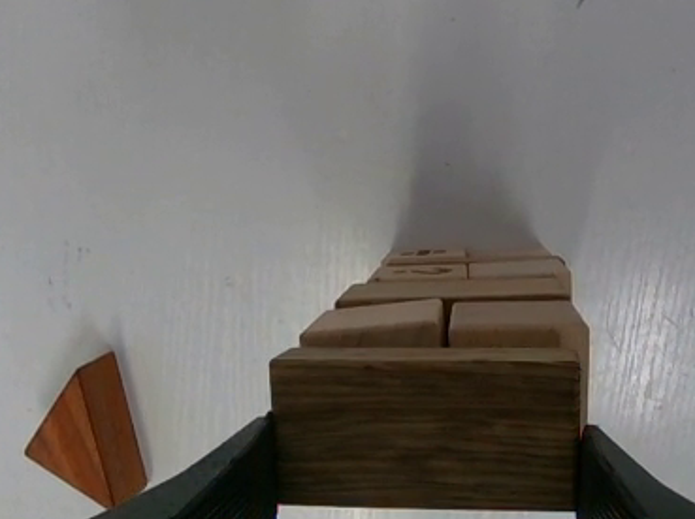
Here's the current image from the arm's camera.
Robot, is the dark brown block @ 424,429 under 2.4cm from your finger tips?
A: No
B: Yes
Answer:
B: Yes
